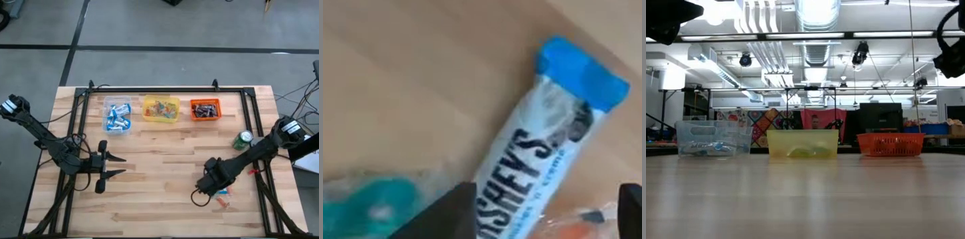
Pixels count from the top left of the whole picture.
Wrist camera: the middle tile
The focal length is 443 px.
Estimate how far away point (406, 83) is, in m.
0.139
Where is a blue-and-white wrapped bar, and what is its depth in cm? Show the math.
Location: (527, 185)
Opposite edges: (490, 148), (557, 189)
Apparent size = sqrt((557 - 490)^2 + (189 - 148)^2) = 79 px
Physical size: about 2.7 cm
Depth = focal length * physical size / apparent size = 443 * 2.7 / 79 = 15.1 cm
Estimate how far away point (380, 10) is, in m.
0.129
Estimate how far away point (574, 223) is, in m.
0.175
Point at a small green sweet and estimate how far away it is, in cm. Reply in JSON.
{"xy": [343, 217], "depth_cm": 14.8}
